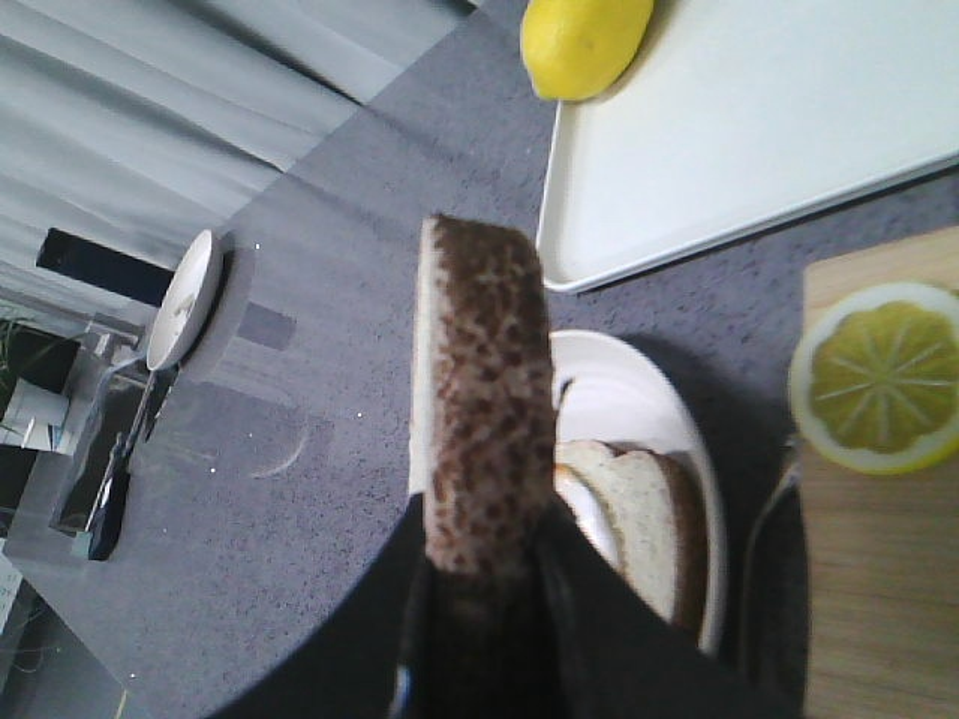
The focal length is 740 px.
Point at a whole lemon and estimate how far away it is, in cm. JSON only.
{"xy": [582, 41], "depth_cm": 38.2}
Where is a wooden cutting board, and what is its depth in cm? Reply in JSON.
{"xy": [883, 601], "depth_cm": 19.1}
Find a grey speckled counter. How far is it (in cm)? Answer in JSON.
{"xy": [345, 268], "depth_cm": 62.6}
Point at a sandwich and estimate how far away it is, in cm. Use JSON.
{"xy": [646, 517], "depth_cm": 25.4}
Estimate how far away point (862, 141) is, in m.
0.268
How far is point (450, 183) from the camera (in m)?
0.526
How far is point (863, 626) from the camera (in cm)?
19.3
